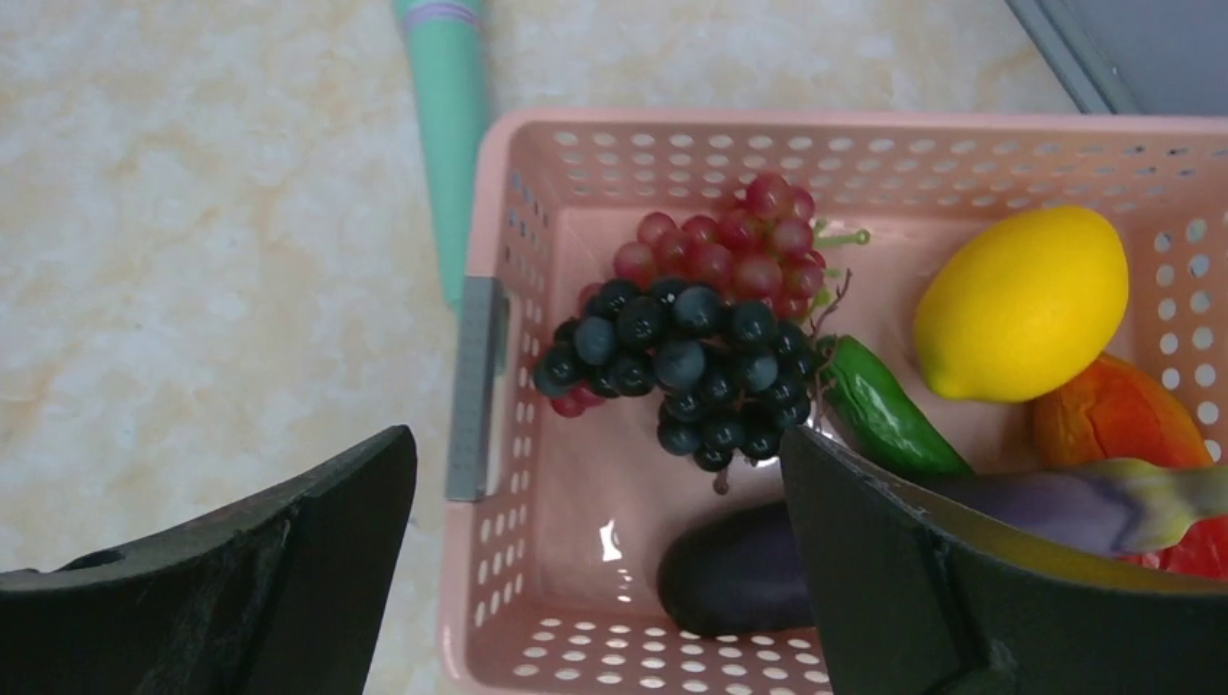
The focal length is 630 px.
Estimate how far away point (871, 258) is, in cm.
29.6
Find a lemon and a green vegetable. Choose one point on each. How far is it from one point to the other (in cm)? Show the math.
Lemon: at (1021, 310), depth ≈ 22.7 cm
Green vegetable: at (901, 442), depth ≈ 25.5 cm
Gap in the image plane ≈ 6.1 cm
Depth gap = 25.5 − 22.7 = 2.8 cm
Straight-line distance = √(gap in the image plane² + depth gap²) = √(6.1² + 2.8²) = 6.7 cm
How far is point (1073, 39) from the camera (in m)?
0.309
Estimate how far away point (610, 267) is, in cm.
30.6
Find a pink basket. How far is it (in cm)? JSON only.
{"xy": [574, 500], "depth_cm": 29.3}
